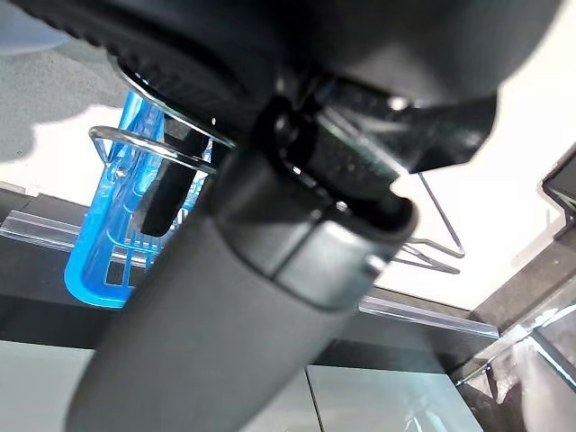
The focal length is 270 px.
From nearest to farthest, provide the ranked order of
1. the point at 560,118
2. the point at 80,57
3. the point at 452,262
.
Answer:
the point at 80,57 < the point at 560,118 < the point at 452,262

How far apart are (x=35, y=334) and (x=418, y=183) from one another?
0.95 metres

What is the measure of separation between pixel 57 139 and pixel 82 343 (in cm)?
43.0

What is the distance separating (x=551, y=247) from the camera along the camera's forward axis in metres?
1.04

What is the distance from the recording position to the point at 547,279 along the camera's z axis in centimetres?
102.5

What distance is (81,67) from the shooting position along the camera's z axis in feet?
1.44

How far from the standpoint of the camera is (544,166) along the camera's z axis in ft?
2.59

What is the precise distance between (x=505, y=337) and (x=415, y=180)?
896 millimetres

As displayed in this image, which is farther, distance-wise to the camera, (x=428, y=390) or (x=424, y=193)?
(x=428, y=390)

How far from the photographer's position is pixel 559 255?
101.5 centimetres

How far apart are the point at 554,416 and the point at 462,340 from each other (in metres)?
0.47

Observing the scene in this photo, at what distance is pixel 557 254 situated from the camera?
102.0cm

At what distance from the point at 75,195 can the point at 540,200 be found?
4.230 ft

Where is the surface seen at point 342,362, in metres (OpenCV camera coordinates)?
(0.181, 0.451, 0.926)

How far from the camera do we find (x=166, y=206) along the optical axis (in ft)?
0.36

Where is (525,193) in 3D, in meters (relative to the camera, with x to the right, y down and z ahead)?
(0.732, -0.115, 0.836)

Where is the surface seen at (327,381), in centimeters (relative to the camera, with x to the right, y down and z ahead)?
(11.9, 47.4, 85.4)

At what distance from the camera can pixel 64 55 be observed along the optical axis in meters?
0.42

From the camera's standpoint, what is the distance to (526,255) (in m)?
1.04

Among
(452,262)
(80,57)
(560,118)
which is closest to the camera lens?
(80,57)

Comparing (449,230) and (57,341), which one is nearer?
(57,341)

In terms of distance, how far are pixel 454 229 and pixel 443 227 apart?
0.165 ft
